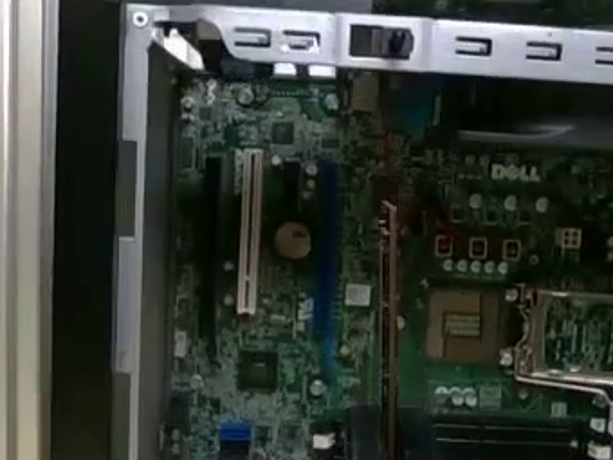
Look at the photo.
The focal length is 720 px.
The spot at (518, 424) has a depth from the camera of 38.6 cm.
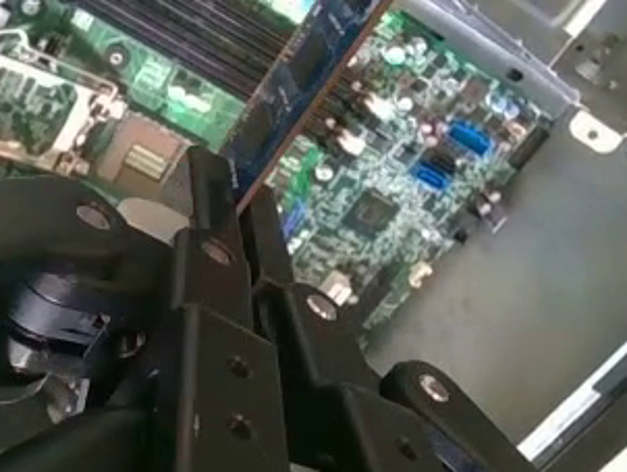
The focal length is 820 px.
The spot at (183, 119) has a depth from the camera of 37.9 cm.
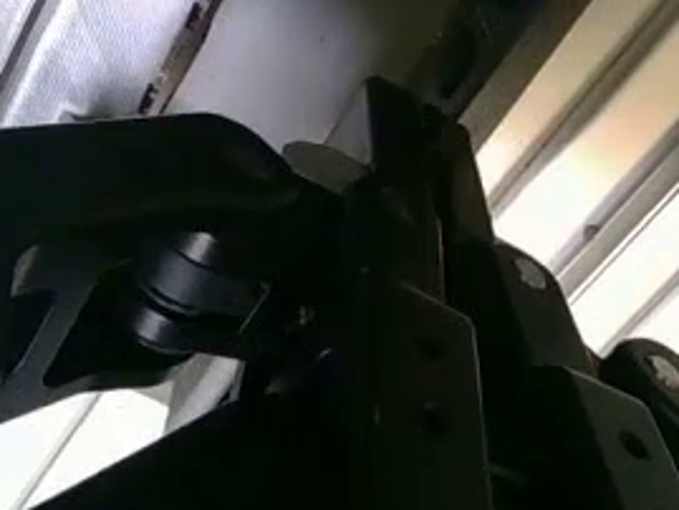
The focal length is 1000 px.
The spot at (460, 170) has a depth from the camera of 14.1 cm.
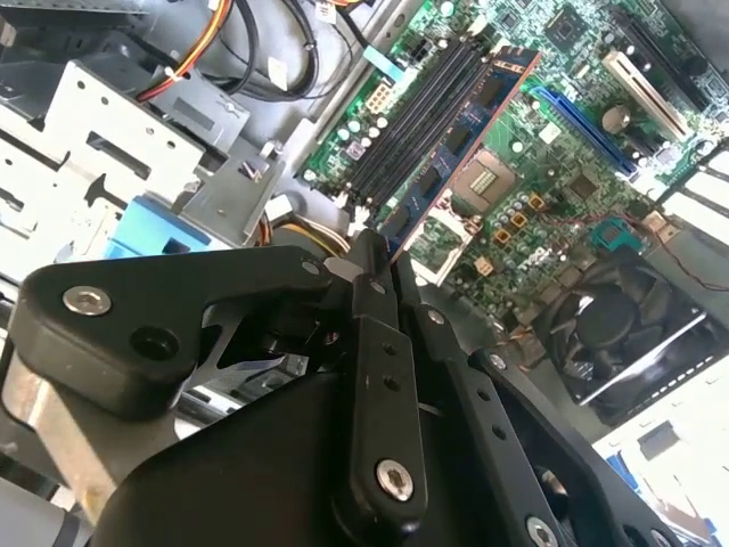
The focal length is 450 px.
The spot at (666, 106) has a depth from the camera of 31.5 cm.
